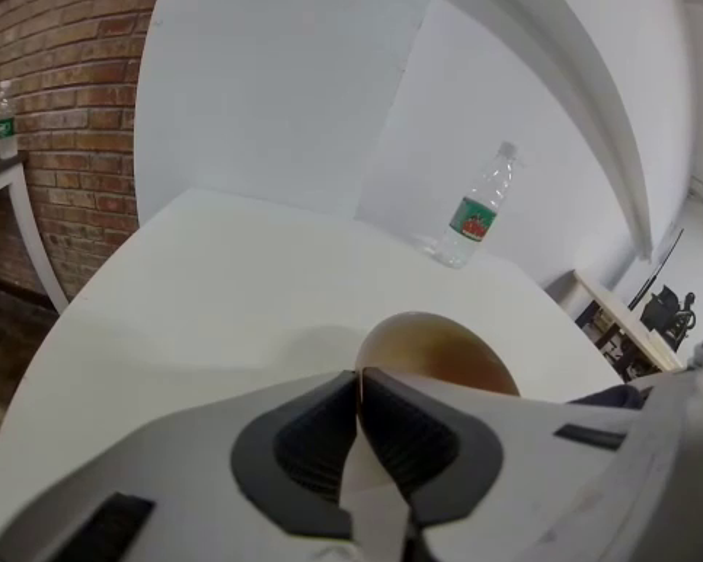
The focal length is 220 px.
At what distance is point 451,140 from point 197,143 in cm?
53.1

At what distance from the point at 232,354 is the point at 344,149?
32.4 cm

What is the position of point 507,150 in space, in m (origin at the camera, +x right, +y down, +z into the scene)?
(0.239, -0.194, 0.260)

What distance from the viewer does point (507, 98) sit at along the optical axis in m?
0.424

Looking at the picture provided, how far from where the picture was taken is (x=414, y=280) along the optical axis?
0.300m

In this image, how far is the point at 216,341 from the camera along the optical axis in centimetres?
14.5

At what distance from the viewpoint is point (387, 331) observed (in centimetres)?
14.9

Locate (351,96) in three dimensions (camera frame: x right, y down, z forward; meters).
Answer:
(0.001, -0.273, 0.263)

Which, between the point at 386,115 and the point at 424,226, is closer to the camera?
the point at 386,115

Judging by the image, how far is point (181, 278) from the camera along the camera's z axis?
17.0 centimetres

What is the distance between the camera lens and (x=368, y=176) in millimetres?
380

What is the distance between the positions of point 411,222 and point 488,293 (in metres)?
0.204

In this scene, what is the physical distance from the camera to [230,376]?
0.429ft

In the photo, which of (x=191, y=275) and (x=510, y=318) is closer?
(x=191, y=275)

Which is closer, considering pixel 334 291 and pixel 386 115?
pixel 334 291

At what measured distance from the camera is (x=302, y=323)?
0.186m

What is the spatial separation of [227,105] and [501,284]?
57.7cm

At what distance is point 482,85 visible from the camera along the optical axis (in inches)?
15.69

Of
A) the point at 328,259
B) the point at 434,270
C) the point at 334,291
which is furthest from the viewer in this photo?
the point at 434,270

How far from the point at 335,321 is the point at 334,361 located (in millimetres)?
43

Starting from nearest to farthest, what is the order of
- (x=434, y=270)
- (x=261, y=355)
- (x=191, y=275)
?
(x=261, y=355), (x=191, y=275), (x=434, y=270)

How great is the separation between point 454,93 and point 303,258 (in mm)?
558

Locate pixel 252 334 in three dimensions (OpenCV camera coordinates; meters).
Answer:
(-0.077, 0.042, 0.161)
